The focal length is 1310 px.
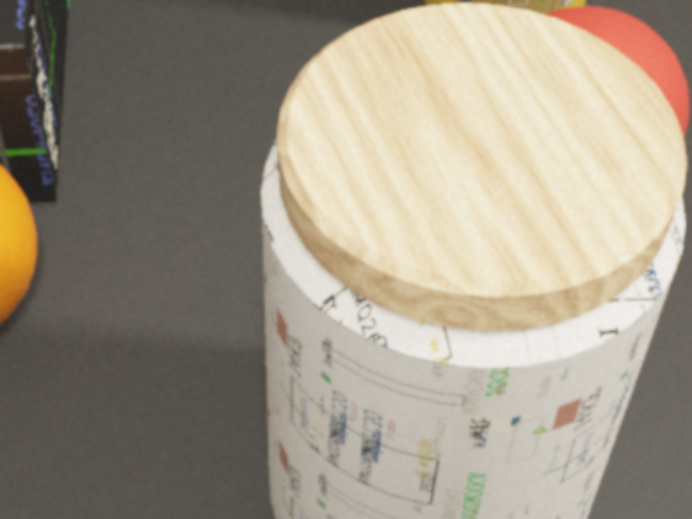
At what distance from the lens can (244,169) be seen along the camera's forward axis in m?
0.47

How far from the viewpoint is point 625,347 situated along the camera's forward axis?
275 millimetres

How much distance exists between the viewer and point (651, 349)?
424 millimetres

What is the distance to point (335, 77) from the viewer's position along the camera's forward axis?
280mm

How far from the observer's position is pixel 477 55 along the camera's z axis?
0.936 ft

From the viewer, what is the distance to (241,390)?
1.341 ft

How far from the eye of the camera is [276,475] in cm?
35.3

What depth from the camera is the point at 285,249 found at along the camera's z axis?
0.27 metres
